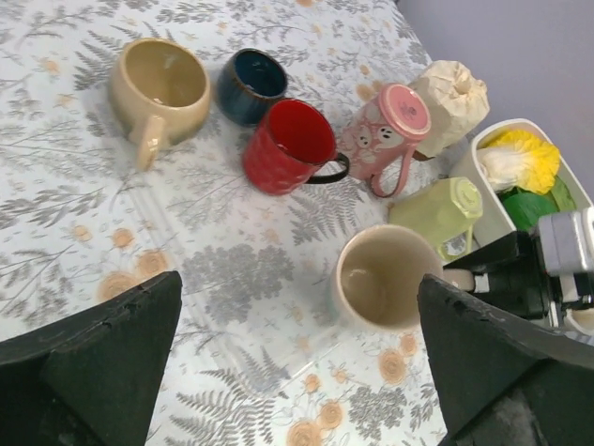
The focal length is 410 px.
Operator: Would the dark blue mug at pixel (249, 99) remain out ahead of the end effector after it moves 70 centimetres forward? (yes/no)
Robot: No.
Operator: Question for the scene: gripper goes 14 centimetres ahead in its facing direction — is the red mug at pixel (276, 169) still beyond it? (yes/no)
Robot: Yes.
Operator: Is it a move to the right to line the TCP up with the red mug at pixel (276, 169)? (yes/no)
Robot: No.
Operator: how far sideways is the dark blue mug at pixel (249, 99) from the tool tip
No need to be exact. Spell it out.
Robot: Left by six centimetres.
